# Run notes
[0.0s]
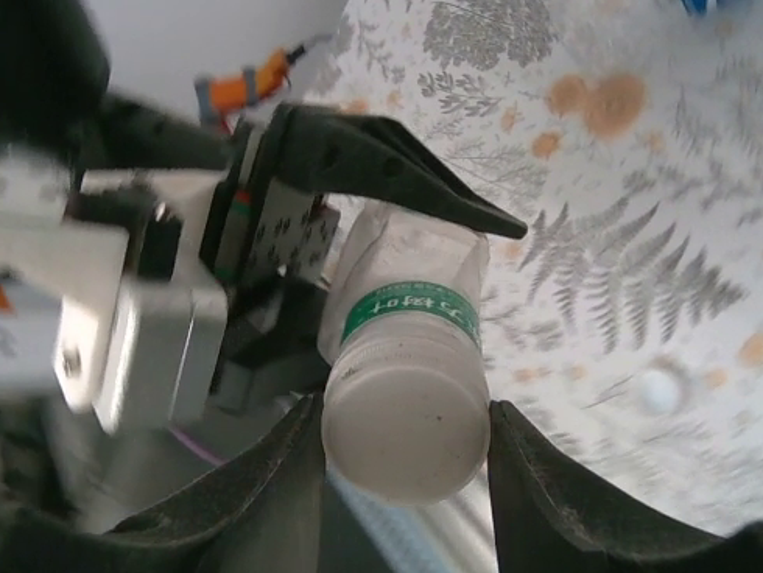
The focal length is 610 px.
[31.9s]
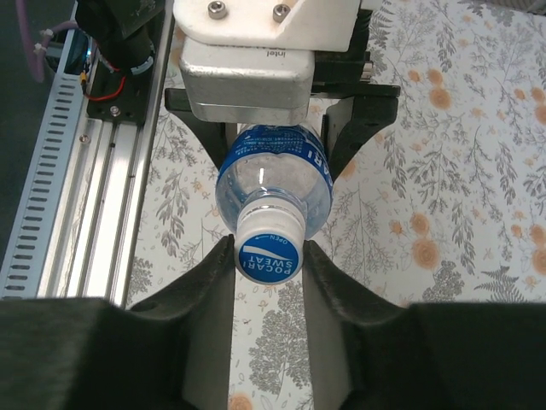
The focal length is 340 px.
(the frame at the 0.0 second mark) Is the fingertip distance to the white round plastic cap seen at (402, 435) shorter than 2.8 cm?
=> Yep
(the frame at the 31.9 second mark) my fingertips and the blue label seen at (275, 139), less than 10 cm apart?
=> Yep
